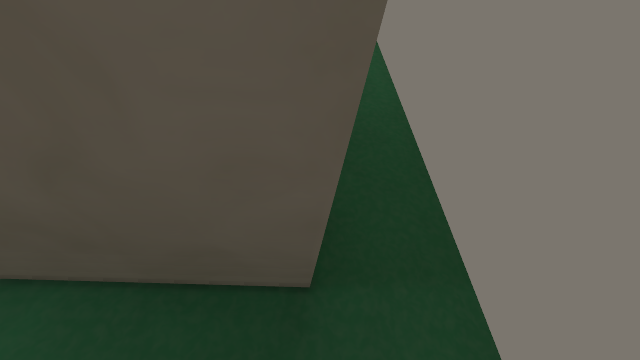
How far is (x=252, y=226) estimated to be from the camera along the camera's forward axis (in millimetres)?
843

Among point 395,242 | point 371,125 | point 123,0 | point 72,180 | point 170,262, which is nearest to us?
point 123,0

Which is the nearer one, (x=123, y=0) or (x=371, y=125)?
(x=123, y=0)

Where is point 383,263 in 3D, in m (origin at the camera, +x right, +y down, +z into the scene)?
(0.335, 0.440, 1.391)

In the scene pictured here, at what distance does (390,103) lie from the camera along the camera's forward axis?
2.462m

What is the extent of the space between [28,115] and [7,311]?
3.527 feet

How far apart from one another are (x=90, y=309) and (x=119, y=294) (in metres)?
0.104

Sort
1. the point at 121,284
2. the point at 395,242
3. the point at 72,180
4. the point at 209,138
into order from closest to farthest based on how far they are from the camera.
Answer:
the point at 209,138
the point at 72,180
the point at 121,284
the point at 395,242

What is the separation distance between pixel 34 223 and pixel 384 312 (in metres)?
1.339

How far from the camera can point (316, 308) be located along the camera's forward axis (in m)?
1.204

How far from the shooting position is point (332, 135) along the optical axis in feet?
1.870

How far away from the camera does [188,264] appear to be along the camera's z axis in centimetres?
104.8

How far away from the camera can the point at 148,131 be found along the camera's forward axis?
1.818 feet

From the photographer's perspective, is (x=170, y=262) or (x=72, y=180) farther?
(x=170, y=262)

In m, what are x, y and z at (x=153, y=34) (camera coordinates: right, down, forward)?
(-0.261, -0.228, 0.413)

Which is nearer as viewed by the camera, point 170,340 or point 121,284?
point 170,340

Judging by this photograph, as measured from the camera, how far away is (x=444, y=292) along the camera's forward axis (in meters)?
1.329

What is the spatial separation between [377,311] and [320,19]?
4.002 feet

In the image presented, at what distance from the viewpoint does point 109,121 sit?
1.751ft

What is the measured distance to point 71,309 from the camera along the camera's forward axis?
1.083 metres

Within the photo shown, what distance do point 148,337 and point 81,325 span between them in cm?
27.0

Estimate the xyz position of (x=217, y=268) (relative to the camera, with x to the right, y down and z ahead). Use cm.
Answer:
(-42.0, 36.3, 108.2)

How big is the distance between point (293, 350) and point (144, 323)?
621mm
